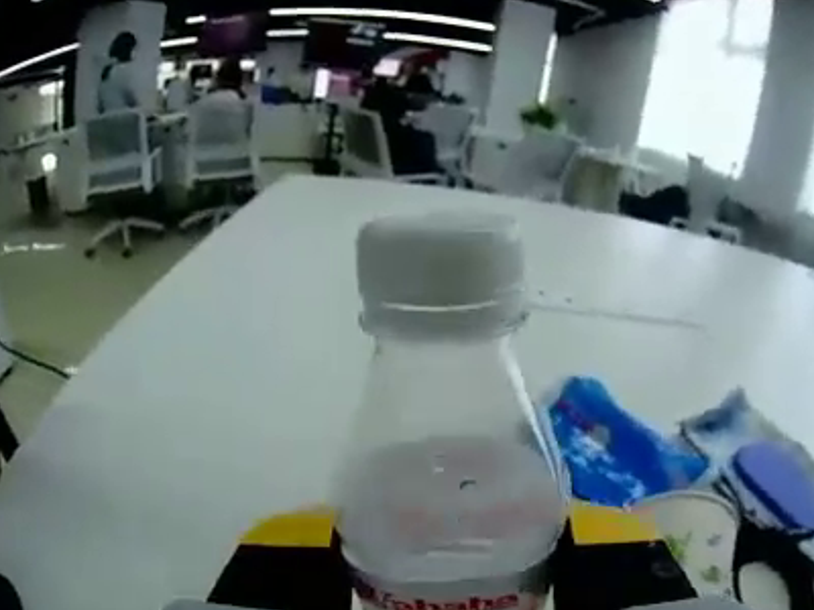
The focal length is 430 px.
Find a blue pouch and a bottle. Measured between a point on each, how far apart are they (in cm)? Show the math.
Blue pouch: at (623, 462), depth ≈ 27.5 cm
Bottle: at (450, 493), depth ≈ 7.6 cm
Offset across the image ≈ 14.6 cm
Depth offset = 27.5 - 7.6 = 19.9 cm
Straight-line distance = √(offset across the image² + depth offset²) = √(14.6² + 19.9²) = 24.7 cm
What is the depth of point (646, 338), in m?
0.477
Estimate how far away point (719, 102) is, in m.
2.676
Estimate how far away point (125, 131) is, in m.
1.901
